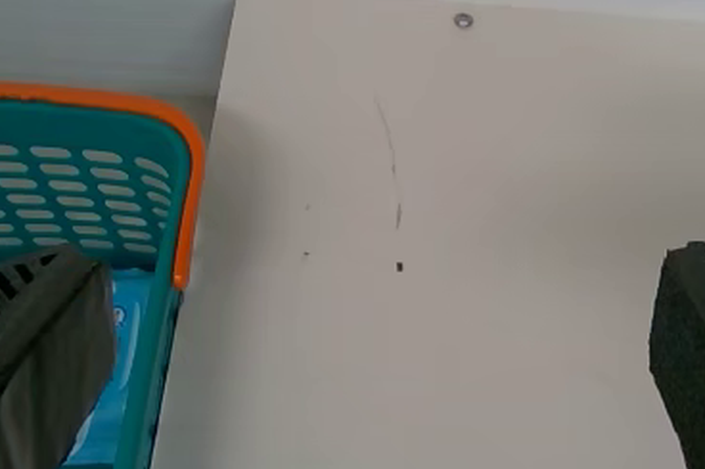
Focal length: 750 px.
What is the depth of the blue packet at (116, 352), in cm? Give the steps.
Real size ~ 13.4 cm
Edge pixels: (90, 461), (137, 270)
Apparent size = sqrt((137 - 90)**2 + (461 - 270)**2) = 197 px
Depth = focal length * real size / apparent size = 750 * 13.4 / 197 = 51.0 cm
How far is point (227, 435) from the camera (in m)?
0.402
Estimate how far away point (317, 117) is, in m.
0.509
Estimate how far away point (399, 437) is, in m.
0.410
